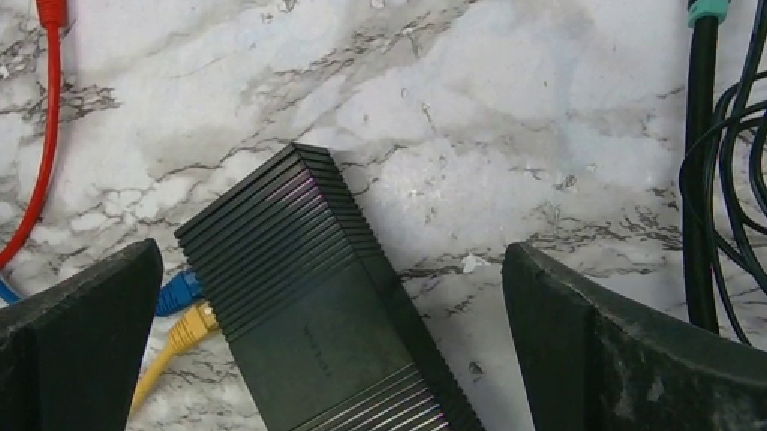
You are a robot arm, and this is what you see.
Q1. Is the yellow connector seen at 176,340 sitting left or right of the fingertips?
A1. left

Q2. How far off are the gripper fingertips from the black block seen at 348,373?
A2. 7.0cm

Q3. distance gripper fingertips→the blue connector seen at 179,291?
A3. 12.1cm

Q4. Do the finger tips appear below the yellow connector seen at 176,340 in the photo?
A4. no

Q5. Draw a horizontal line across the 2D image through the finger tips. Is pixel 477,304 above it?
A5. no

